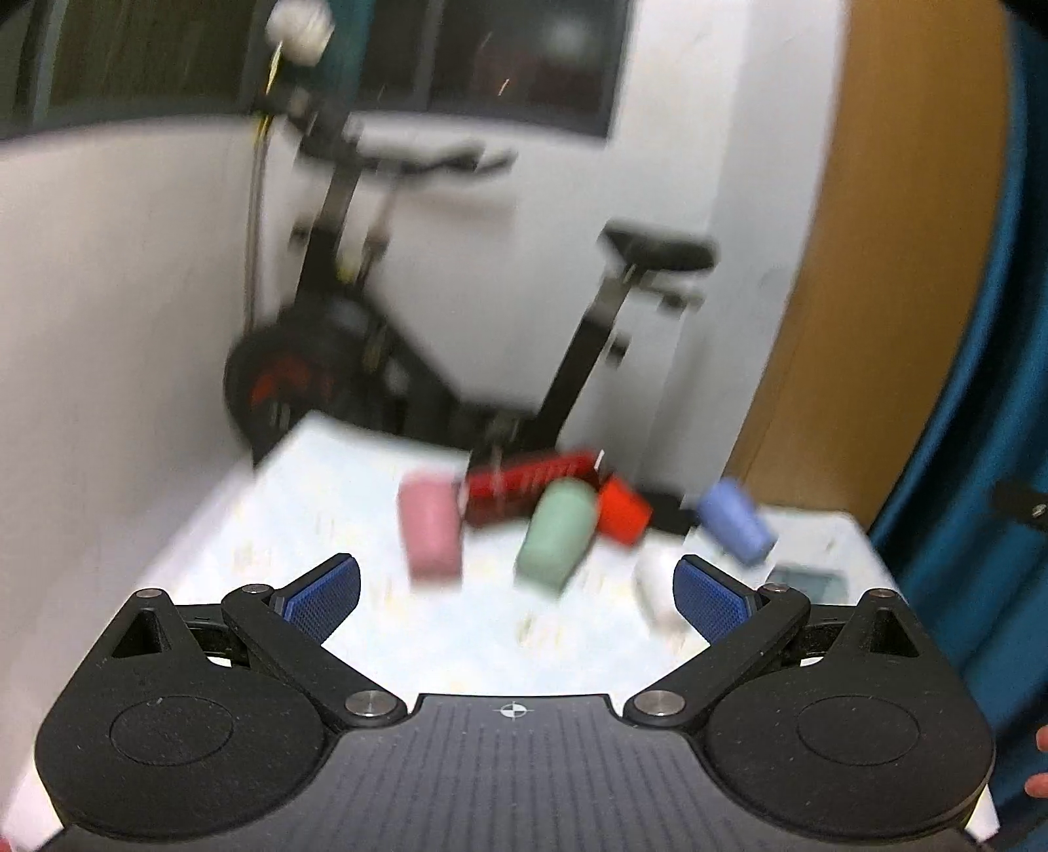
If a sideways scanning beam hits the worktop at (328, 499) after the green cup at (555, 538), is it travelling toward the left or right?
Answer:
left
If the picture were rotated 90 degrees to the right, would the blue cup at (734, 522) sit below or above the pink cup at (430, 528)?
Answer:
below
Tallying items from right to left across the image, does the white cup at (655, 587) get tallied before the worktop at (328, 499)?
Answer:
yes
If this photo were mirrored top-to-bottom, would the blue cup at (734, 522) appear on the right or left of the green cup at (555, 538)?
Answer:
right
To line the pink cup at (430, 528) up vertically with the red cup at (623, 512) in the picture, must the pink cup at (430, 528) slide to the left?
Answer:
no
